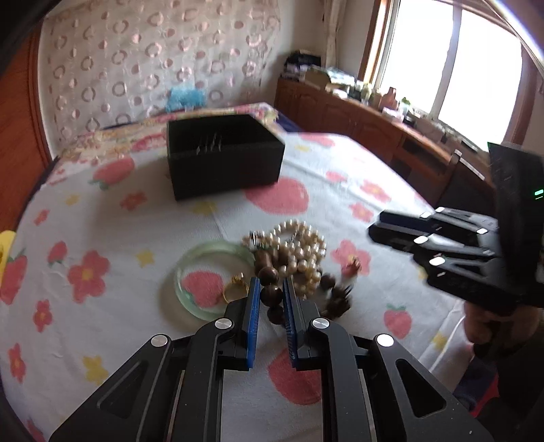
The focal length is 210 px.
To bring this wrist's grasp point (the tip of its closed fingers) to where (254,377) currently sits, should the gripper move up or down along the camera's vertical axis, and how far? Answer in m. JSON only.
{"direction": "down", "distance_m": 0.063}

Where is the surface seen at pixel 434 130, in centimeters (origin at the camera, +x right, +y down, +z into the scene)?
(116.0, -72.2, 102.4)

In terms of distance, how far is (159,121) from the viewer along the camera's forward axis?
103.5cm

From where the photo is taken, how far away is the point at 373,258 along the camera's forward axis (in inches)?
7.95

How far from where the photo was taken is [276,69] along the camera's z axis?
67.79 inches

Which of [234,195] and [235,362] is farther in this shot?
[234,195]

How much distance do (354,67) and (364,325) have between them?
217.7 centimetres

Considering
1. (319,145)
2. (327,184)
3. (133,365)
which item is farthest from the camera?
(319,145)

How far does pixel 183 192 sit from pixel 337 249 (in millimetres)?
171

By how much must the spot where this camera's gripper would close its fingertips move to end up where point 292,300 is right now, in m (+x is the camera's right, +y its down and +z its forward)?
(0.010, -0.003, -0.039)

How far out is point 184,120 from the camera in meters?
0.250

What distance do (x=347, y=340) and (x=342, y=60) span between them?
7.652ft

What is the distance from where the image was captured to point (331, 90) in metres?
1.393

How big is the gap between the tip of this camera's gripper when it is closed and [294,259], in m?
0.040

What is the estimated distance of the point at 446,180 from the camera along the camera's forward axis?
84.4cm

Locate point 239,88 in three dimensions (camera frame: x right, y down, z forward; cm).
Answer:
(-32.5, -142.0, 171.8)

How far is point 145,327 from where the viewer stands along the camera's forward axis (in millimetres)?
122

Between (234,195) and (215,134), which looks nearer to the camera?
(234,195)

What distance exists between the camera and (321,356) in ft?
0.204

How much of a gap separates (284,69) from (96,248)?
2.382 metres

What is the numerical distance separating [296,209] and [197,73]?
80.14 inches

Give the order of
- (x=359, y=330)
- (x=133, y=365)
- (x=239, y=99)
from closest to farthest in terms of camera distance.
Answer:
(x=133, y=365) → (x=359, y=330) → (x=239, y=99)

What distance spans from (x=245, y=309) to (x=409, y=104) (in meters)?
1.768

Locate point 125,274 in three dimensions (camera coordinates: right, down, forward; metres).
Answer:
(-0.127, 0.037, 0.146)

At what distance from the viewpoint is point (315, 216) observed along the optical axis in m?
0.230

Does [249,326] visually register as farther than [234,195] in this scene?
No

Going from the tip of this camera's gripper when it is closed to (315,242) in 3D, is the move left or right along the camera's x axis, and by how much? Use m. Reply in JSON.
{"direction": "right", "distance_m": 0.041}
